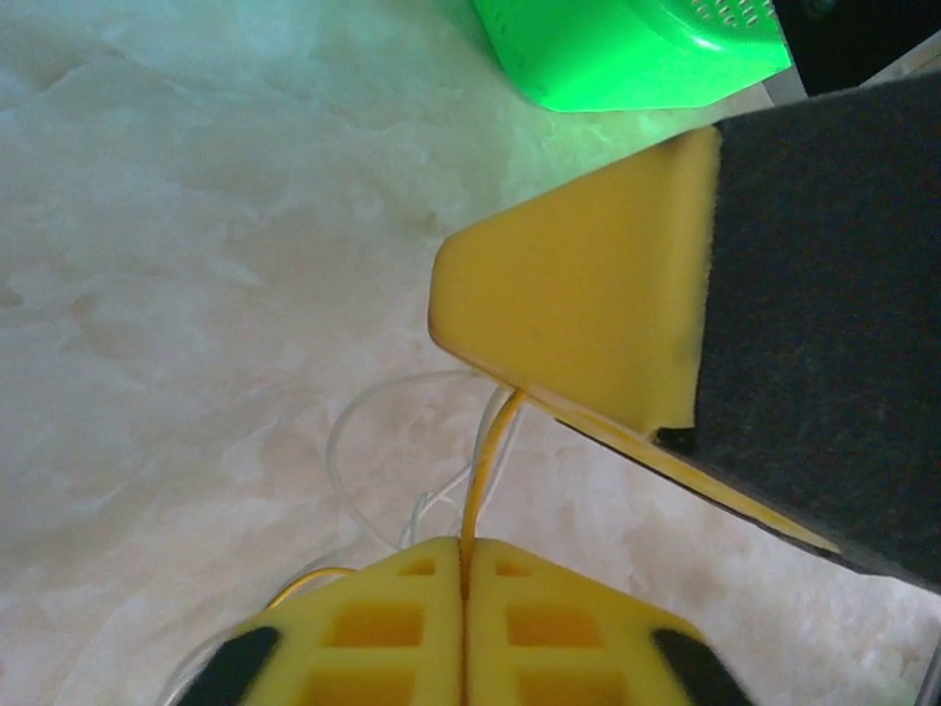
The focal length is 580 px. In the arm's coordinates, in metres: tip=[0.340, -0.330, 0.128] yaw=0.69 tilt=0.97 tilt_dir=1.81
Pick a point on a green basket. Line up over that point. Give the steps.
Green basket: pixel (580, 55)
Spot straight below the gripper: (275, 577)
Error right in the image ≈ 0.092 m
Error up in the image ≈ 0.222 m
Image right, in the arm's axes = (cos(yaw), sin(yaw)) = (cos(0.69), sin(0.69)) = (0.771, 0.637)
Image up, in the arm's axes = (-sin(yaw), cos(yaw)) = (-0.637, 0.771)
Move = error right × image right + error up × image up = 0.092 × (0.771, 0.637) + 0.222 × (-0.637, 0.771) = (-0.070, 0.230) m
New position = tip + move = (0.340, -0.330) + (-0.070, 0.230) = (0.270, -0.100) m
Distance to move = √((-0.070)² + 0.230²) = 0.240 m
Lined up before moving (within 0.02 m)? 0.240 ≥ 0.02, so no
